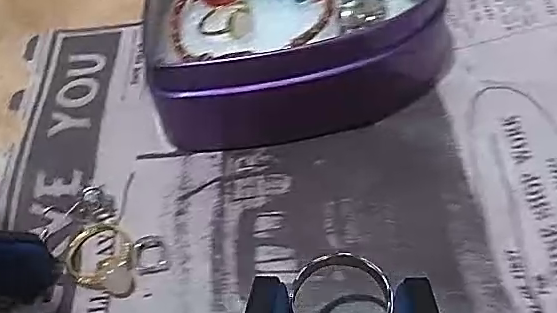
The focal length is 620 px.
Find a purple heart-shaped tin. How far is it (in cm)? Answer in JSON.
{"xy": [270, 97], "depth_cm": 17.1}
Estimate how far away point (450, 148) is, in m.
0.18
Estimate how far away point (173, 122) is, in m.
0.18
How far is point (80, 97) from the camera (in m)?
0.20
